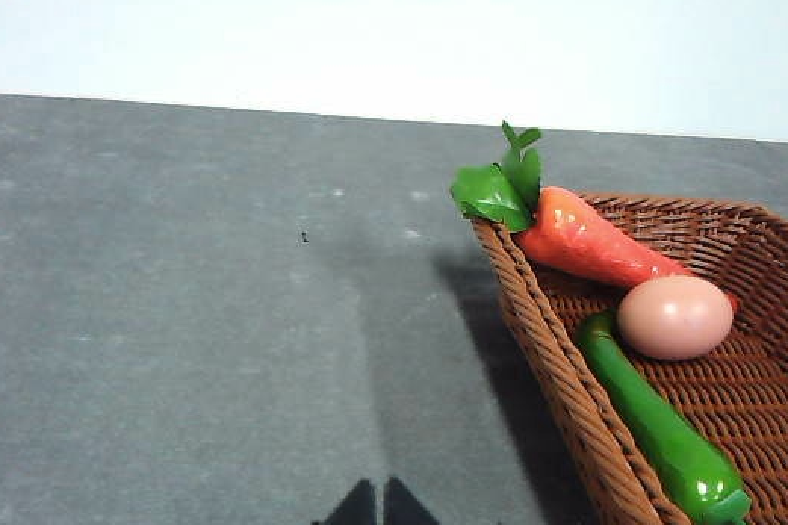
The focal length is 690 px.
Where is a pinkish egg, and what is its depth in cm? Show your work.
Pixel: (673, 316)
Edge pixels: (616, 317), (732, 317)
Apparent size = 732 − 616 = 116 px
True size ≈ 5.7 cm
Depth = focal length × true size / apparent size = 690 × 5.7 / 116 = 33.9 cm
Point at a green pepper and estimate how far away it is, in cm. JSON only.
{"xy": [699, 478], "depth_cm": 25.1}
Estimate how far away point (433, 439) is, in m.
0.32
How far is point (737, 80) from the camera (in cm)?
75.6
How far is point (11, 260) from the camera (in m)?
0.42
